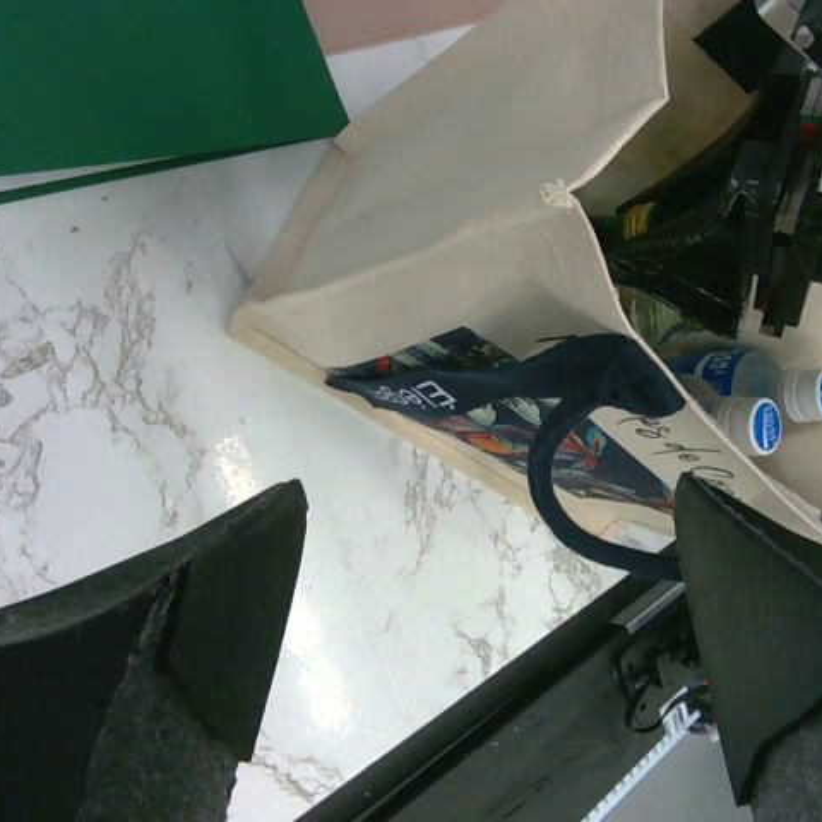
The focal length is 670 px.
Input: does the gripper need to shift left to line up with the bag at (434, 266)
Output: yep
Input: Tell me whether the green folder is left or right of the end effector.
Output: left
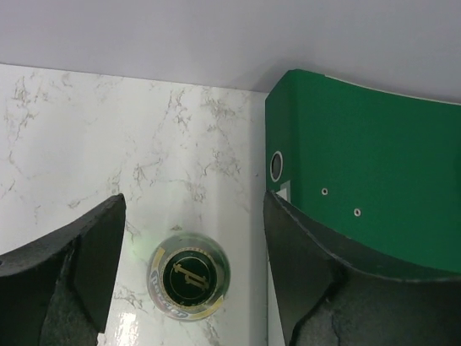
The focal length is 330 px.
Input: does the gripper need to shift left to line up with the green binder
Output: nope
